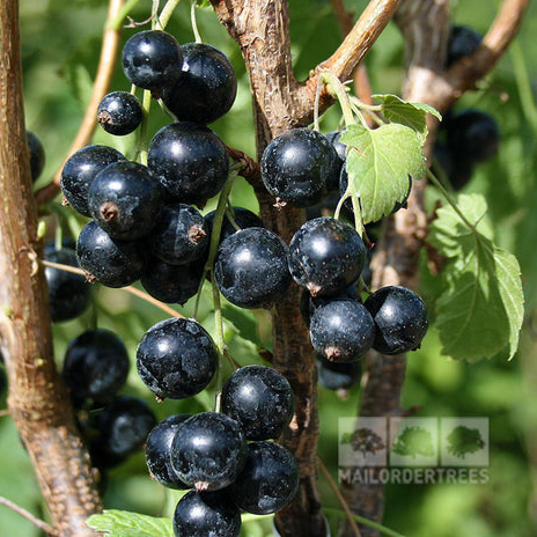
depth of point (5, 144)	6.7 inches
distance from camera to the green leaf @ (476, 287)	7.4 inches
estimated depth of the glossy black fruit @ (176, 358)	6.1 inches
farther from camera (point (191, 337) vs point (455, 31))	Point (455, 31)
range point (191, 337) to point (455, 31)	4.2 inches
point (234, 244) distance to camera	6.1 inches
